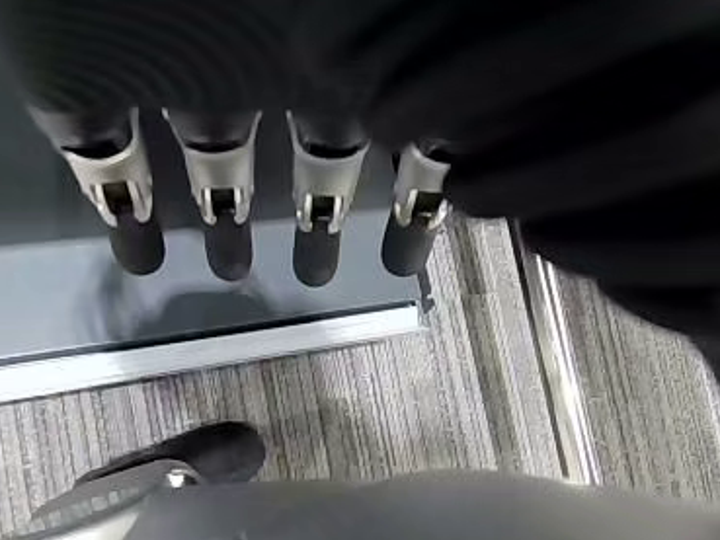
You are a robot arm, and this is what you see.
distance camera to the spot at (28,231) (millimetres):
427
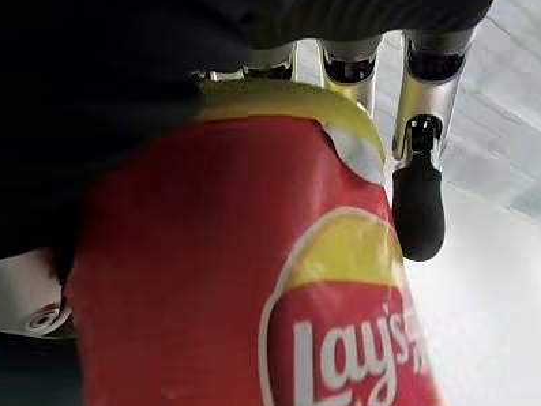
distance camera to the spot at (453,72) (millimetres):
115
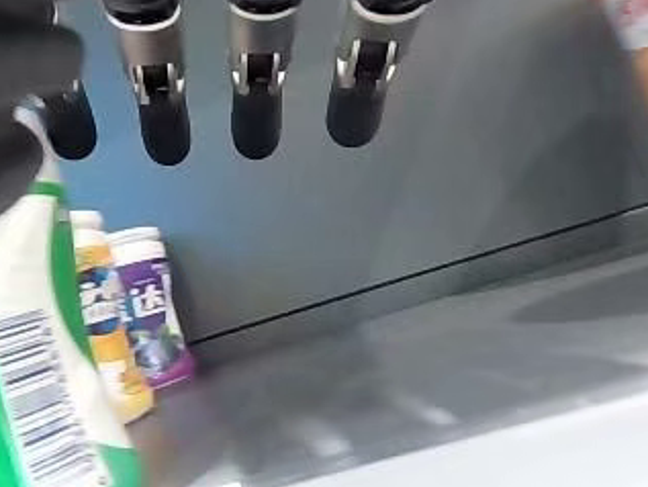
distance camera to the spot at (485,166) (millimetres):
388
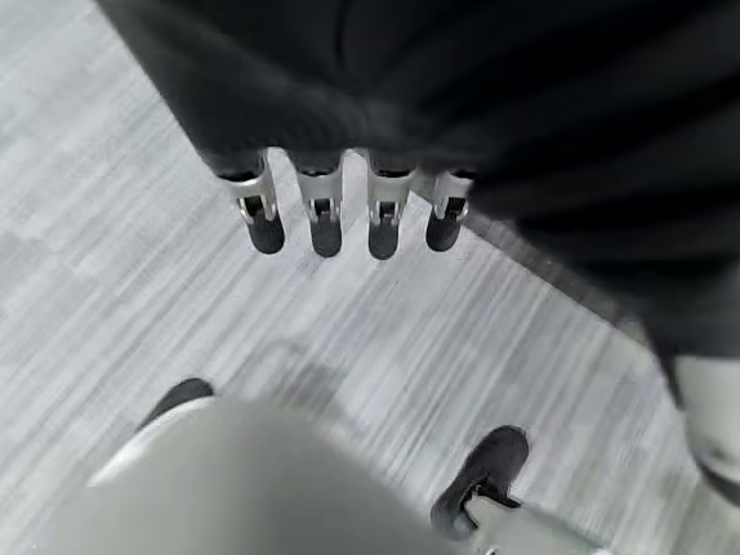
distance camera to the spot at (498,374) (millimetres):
636
